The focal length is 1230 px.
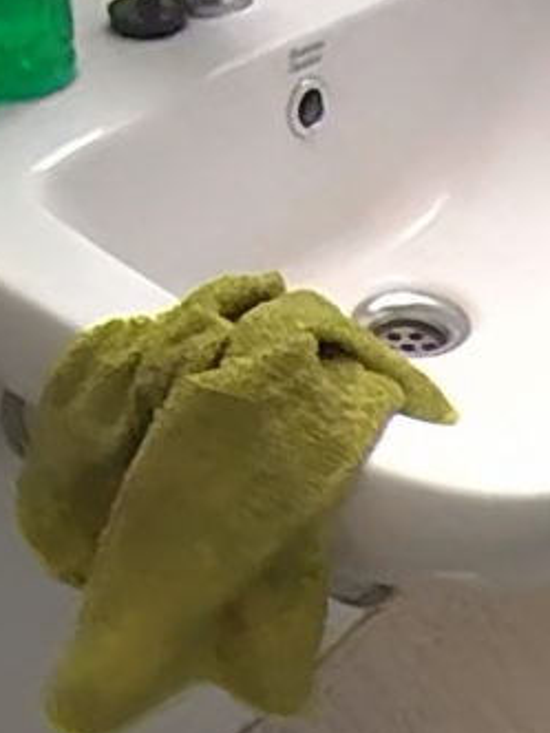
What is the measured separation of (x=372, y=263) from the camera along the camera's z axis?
26.39 inches

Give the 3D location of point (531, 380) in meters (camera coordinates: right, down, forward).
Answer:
(0.131, 0.007, 0.637)

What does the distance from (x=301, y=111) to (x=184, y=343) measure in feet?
0.957

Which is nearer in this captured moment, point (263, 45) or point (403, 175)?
point (263, 45)

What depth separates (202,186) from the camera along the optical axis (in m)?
0.580

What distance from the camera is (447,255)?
67.5 centimetres

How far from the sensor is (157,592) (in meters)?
0.355

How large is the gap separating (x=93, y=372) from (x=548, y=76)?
0.403 metres

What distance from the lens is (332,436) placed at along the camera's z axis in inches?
13.34

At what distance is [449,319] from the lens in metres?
0.644

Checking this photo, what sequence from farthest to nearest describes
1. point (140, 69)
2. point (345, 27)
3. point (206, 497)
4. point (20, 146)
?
point (345, 27)
point (140, 69)
point (20, 146)
point (206, 497)

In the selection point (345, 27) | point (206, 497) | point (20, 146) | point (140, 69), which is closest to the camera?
point (206, 497)

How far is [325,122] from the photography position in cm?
63.2

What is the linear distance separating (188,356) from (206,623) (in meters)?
0.077

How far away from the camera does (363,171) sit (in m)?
0.655

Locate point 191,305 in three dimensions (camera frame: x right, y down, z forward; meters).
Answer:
(-0.025, -0.018, 0.368)

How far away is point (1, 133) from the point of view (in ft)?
1.701

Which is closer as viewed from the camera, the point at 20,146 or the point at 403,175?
the point at 20,146

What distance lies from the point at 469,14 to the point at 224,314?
37.5cm

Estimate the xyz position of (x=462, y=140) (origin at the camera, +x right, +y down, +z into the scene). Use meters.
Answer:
(0.103, -0.125, 0.682)

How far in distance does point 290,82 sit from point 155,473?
1.045 feet

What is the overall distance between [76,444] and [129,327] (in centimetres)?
4.6
